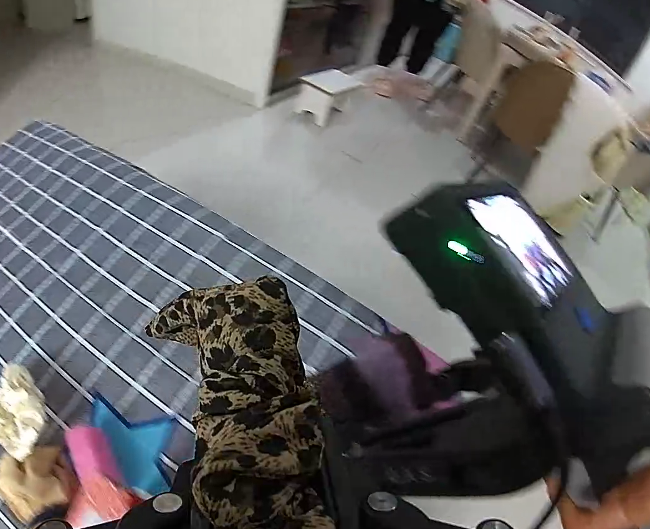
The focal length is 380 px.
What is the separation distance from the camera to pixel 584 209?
1.575m

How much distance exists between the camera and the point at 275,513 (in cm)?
6.4

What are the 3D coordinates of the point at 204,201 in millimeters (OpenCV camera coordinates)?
(-395, -220, 1225)

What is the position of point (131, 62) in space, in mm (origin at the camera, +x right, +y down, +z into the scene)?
(-1056, -1248, 1817)

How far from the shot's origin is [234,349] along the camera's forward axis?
0.105m

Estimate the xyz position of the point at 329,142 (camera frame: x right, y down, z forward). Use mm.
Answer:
(33, -542, 1642)

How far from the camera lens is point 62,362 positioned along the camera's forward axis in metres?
0.305

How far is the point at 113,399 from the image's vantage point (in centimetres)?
30.2

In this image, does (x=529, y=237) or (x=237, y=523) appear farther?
(x=529, y=237)

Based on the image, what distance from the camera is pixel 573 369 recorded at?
0.088 metres

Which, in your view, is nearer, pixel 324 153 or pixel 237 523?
pixel 237 523

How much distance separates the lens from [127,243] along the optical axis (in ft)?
1.339

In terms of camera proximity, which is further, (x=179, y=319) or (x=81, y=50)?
(x=81, y=50)

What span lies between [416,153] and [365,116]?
0.331 metres

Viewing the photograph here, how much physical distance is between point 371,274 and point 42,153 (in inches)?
38.34

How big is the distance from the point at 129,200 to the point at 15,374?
0.271 meters

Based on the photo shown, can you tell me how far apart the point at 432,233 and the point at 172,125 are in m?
1.616

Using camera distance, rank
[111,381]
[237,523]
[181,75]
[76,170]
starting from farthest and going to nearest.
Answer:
[181,75], [76,170], [111,381], [237,523]

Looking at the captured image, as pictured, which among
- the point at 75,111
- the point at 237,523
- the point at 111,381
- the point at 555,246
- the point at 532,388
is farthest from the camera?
the point at 75,111

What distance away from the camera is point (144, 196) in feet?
1.497

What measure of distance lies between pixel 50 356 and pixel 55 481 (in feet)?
0.453

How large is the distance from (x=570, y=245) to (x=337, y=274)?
1407mm

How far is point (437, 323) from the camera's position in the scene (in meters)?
1.178
